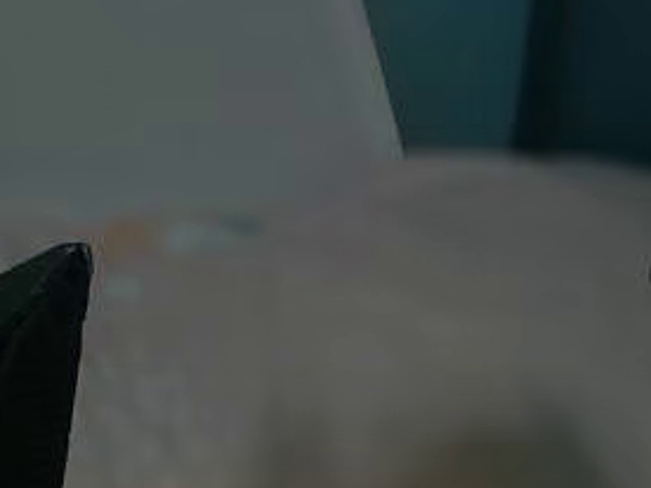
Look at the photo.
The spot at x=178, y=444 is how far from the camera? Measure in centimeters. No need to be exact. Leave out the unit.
31
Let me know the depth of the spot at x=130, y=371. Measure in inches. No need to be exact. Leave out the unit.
13
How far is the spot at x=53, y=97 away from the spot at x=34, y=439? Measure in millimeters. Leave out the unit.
354
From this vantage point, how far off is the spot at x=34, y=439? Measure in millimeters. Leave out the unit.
90
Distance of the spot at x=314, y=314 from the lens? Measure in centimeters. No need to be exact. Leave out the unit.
35
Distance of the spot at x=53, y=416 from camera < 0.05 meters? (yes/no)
no
